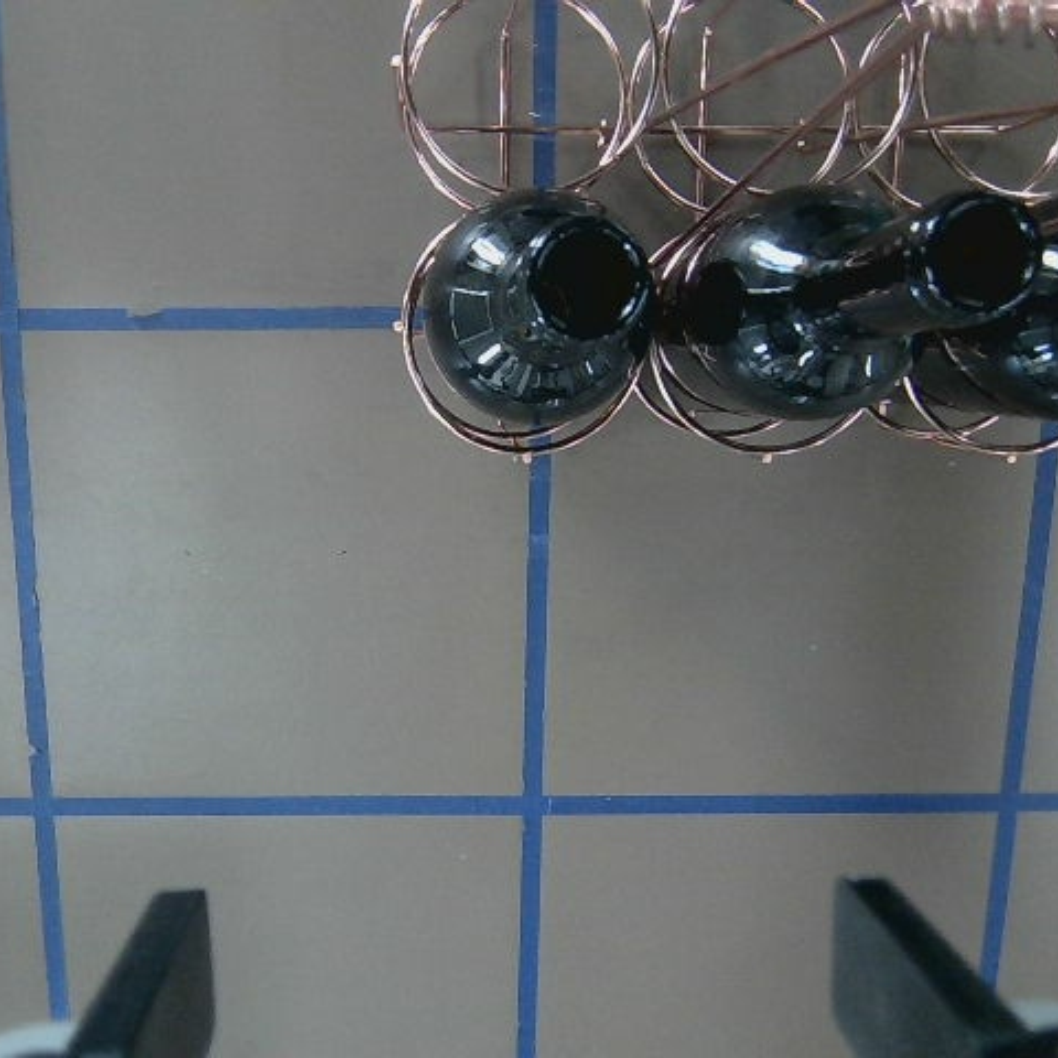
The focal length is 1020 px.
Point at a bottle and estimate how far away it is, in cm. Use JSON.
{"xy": [538, 287], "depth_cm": 21.5}
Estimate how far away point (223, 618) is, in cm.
49.2
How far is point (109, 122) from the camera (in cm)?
45.0
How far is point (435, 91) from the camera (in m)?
0.448
